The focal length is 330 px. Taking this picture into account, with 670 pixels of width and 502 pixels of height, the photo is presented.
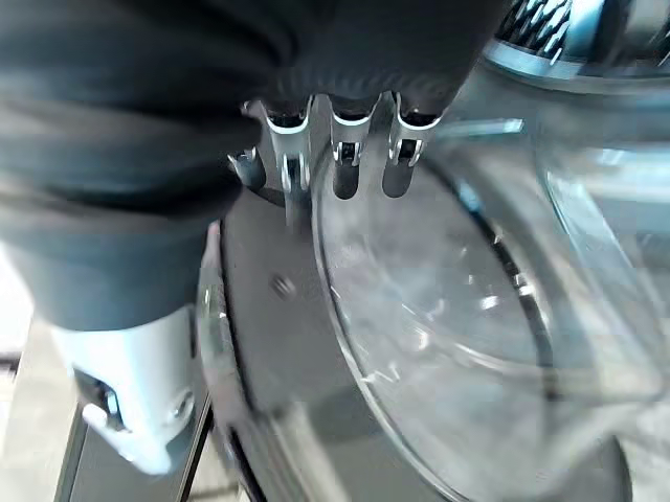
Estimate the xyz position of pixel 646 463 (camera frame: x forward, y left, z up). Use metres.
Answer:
(0.190, -0.195, -0.117)

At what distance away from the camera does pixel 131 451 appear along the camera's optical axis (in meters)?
0.079

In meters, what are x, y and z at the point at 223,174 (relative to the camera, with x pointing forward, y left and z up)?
(0.064, 0.018, 0.018)

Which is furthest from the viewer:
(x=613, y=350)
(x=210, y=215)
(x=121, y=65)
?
(x=613, y=350)

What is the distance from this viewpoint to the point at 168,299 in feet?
0.213

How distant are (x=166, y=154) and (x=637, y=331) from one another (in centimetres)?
25.7

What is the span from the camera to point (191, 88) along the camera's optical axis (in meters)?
0.050

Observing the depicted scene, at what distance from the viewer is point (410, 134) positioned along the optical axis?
5.20 inches

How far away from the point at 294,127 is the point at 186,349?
0.097 m

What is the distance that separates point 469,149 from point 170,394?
250 millimetres

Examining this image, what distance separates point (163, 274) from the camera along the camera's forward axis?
61 millimetres

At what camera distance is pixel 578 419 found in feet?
0.700

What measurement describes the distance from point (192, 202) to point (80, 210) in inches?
0.66

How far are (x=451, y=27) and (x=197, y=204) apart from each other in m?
0.062

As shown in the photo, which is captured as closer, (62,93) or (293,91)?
(62,93)

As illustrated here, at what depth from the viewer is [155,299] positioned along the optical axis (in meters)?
0.064

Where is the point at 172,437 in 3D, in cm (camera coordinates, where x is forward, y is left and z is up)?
(7.5, 3.3, -3.9)

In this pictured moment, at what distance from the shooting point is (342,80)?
0.075m

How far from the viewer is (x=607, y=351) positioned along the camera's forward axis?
8.04 inches

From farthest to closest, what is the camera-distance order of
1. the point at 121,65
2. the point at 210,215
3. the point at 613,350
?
the point at 613,350 → the point at 210,215 → the point at 121,65

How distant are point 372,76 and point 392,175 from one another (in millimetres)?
94

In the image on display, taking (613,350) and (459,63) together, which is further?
(613,350)
